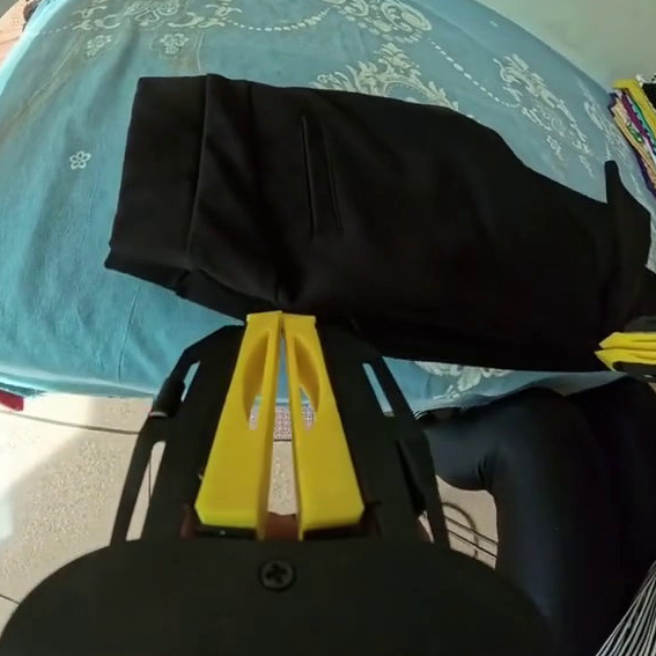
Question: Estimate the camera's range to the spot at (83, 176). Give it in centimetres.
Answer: 35.9

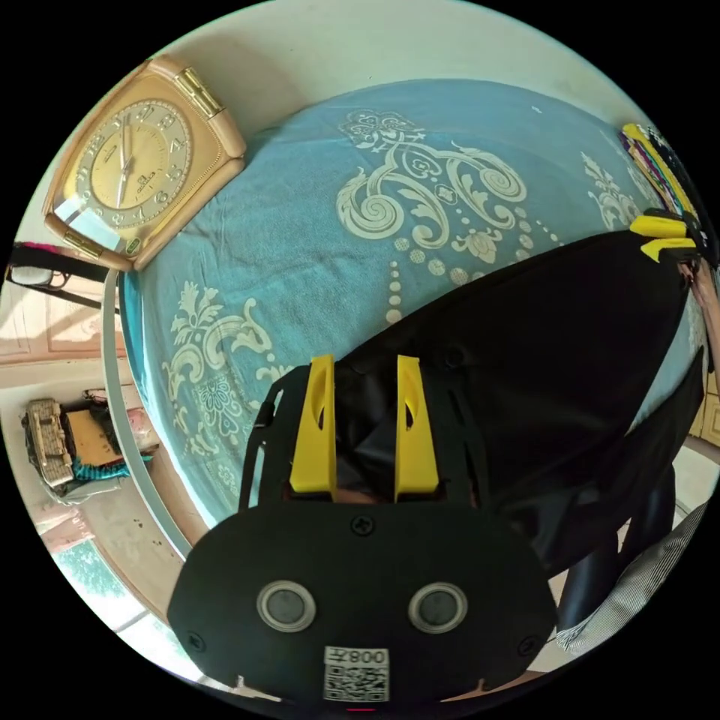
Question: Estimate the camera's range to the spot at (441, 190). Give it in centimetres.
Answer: 28.1

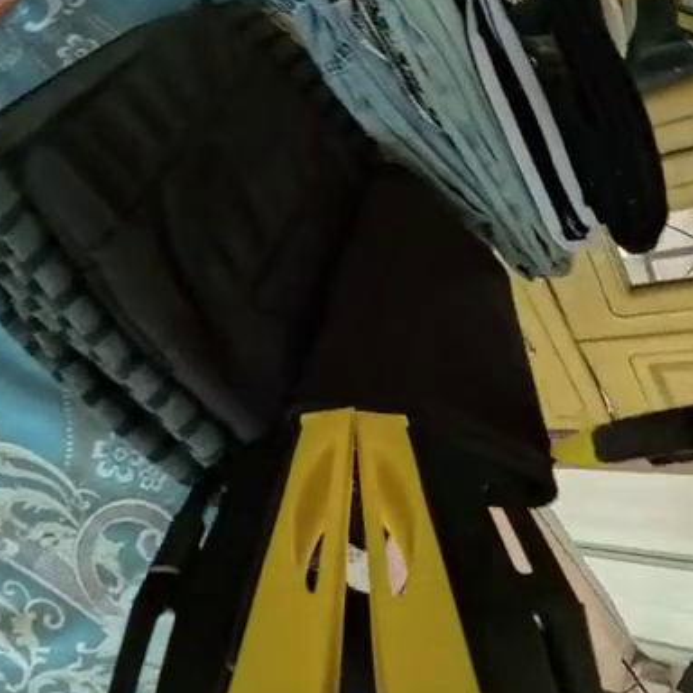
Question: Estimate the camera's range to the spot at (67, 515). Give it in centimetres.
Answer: 45.8

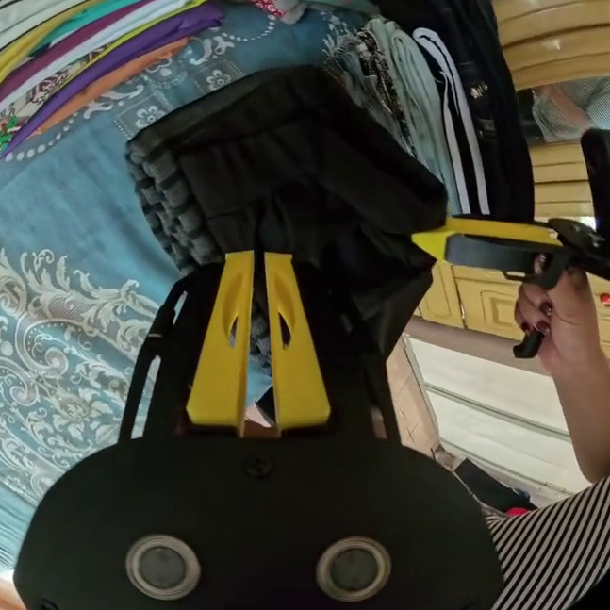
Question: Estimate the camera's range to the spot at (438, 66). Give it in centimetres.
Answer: 29.6

